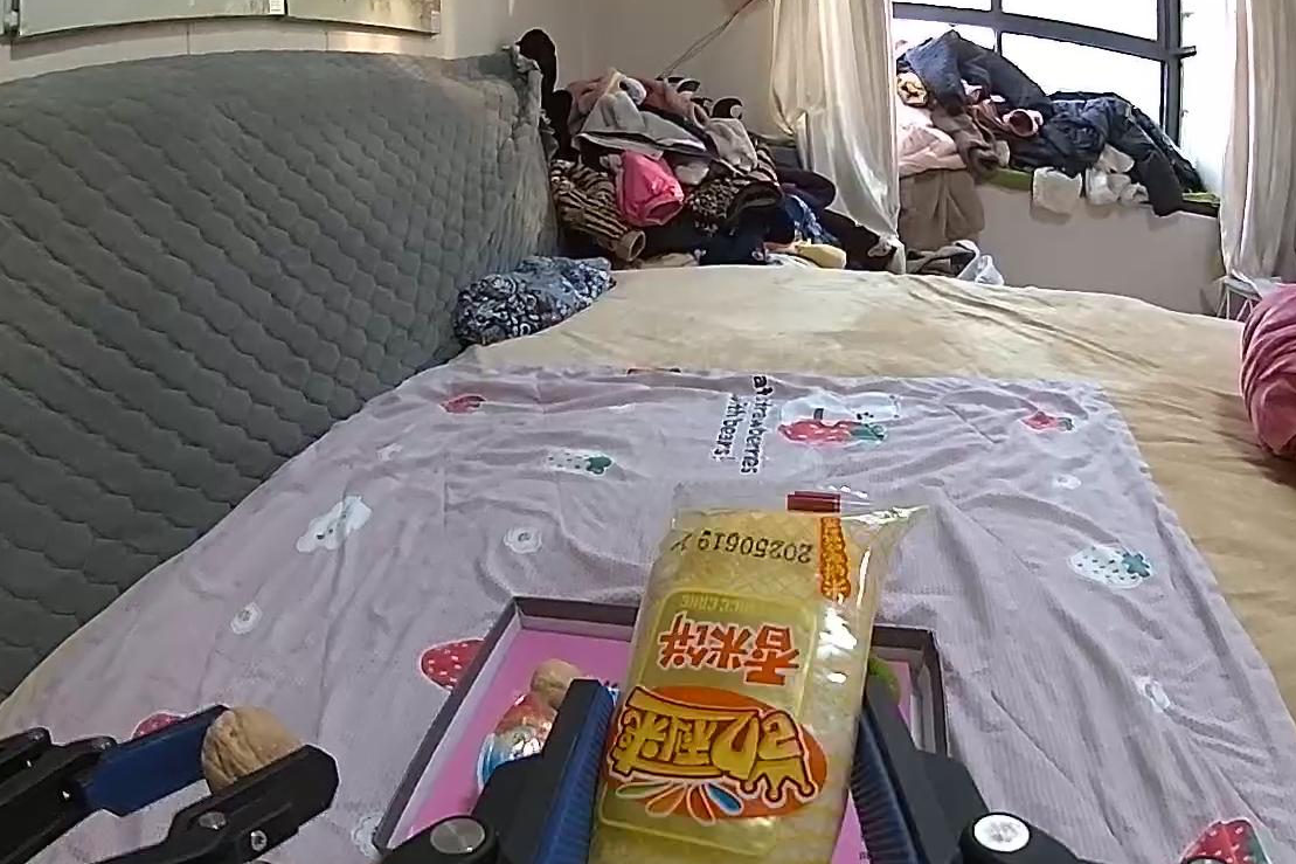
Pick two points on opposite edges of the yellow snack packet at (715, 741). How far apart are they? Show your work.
True size ≈ 3.6 cm
Opposite edges: (612, 722), (850, 766)
Size in the image = sqrt((850 - 612)^2 + (766 - 722)^2) = 242 px
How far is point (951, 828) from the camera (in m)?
0.078
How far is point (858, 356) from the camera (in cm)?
105.6
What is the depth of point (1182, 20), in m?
2.281
